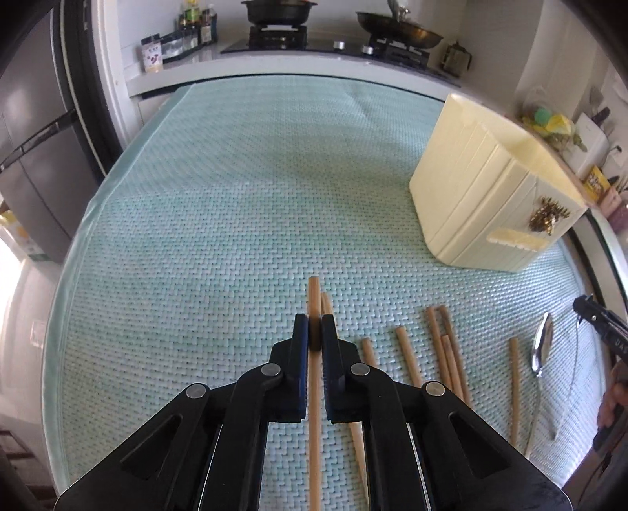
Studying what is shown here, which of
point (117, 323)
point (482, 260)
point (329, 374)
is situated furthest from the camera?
point (482, 260)

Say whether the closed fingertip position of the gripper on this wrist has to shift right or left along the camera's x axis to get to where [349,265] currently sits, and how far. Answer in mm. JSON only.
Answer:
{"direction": "right", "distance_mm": 30}

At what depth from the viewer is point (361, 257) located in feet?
0.654

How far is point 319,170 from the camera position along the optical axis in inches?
10.07

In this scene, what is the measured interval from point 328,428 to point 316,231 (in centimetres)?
15.5

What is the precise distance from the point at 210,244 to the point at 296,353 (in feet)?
0.456

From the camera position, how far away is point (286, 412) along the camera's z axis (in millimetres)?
64

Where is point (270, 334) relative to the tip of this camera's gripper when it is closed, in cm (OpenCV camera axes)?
(-2.8, 1.6, 2.8)

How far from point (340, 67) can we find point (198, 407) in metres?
0.606

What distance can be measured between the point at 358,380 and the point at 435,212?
0.605 ft

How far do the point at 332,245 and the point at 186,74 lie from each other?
53.8 cm

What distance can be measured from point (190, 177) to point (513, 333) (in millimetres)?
377

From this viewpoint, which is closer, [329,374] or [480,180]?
[329,374]

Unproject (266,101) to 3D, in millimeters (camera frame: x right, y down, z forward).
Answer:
(-79, -278, 354)

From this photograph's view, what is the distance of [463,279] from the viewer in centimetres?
19.9

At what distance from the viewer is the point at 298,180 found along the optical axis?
0.242 metres

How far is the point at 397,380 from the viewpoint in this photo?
14.8cm

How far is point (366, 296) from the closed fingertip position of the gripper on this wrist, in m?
0.066

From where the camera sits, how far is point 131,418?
0.108 metres

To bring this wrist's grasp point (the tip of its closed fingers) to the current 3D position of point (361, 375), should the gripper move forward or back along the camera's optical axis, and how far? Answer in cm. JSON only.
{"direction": "back", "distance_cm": 5.7}

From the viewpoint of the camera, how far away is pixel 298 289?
0.586ft

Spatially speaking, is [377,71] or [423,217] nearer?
[423,217]

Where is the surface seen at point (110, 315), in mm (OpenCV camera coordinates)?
(-165, 46, 144)

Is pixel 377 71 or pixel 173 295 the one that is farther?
pixel 377 71

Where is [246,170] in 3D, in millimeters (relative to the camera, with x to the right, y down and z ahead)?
(-71, -97, 245)

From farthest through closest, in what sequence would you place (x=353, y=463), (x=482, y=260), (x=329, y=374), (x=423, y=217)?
(x=423, y=217), (x=482, y=260), (x=353, y=463), (x=329, y=374)

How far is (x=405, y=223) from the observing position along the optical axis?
228 millimetres
